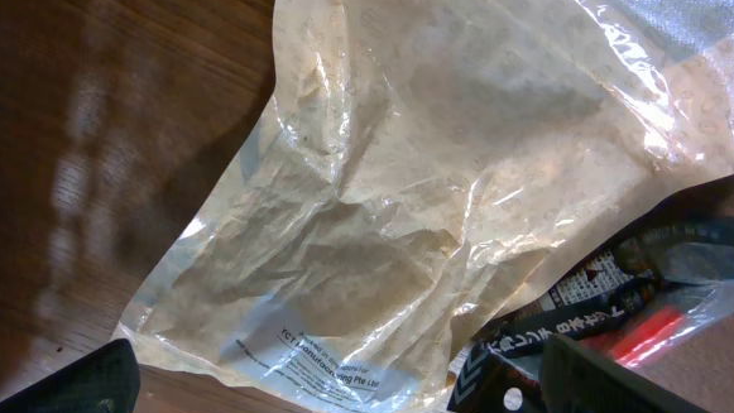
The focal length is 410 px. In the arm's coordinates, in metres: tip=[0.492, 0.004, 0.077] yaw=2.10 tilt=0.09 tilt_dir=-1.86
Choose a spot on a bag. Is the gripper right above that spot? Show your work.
Bag: at (490, 118)
Where the gripper would land: (352, 241)
Offset right in the image ≈ 0.049 m
Offset up in the image ≈ 0.043 m
Image right, in the arm's axes = (cos(yaw), sin(yaw)) = (cos(2.10), sin(2.10)) = (-0.505, 0.863)
Image up, in the arm's axes = (-sin(yaw), cos(yaw)) = (-0.863, -0.505)
Move = offset right × image right + offset up × image up = 0.049 × (-0.505, 0.863) + 0.043 × (-0.863, -0.505) = (-0.062, 0.021) m
New position = tip + move = (0.492, 0.004) + (-0.062, 0.021) = (0.430, 0.025) m
Length of the move = √((-0.062)² + 0.021²) = 0.065 m
Lined up (within 0.02 m)? 0.065 ≥ 0.02, so no
